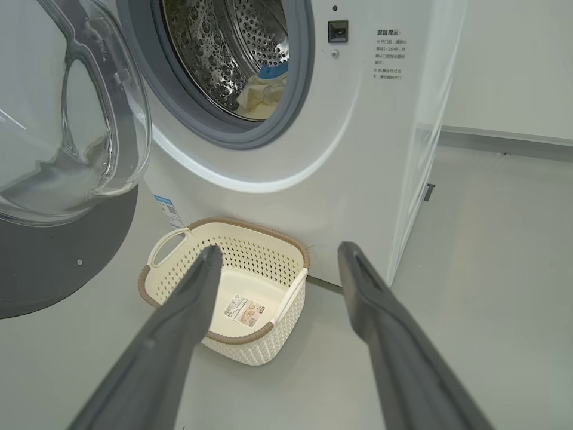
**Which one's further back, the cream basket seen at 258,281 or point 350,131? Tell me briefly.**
The cream basket seen at 258,281, it's more distant.

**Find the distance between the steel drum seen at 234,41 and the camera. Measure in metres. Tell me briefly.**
0.648 m from the camera.

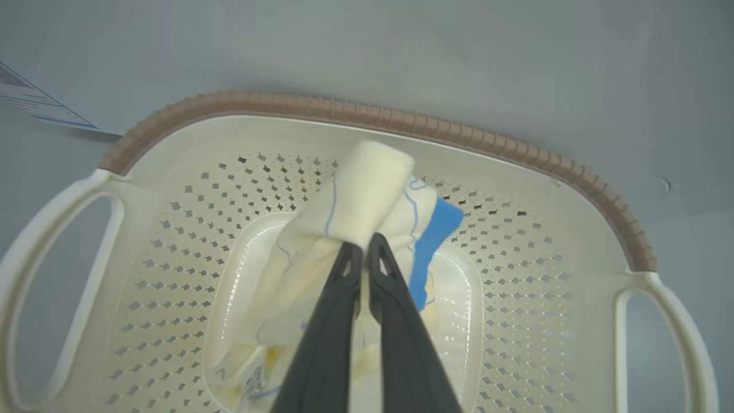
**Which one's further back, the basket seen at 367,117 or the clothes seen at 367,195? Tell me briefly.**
The basket, it's more distant.

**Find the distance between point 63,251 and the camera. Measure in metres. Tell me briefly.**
0.247 m from the camera.

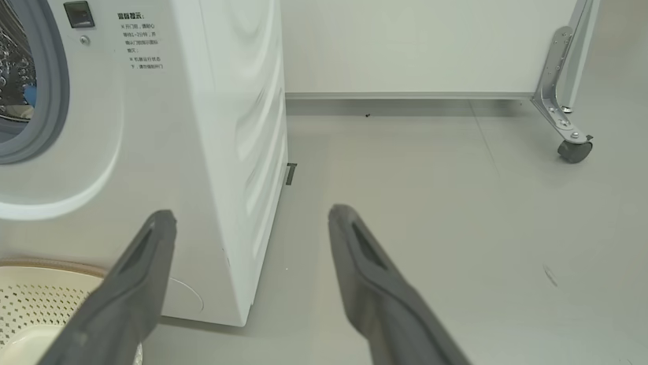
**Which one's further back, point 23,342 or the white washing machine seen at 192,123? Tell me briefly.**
Point 23,342, it's more distant.

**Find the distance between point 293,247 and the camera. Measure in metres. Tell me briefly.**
0.724 m from the camera.

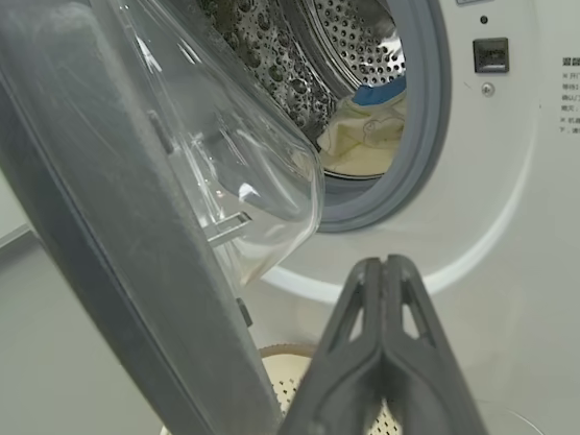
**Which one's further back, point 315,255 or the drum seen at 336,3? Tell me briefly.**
The drum seen at 336,3, it's more distant.

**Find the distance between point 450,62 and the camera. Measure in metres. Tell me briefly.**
0.324 m from the camera.

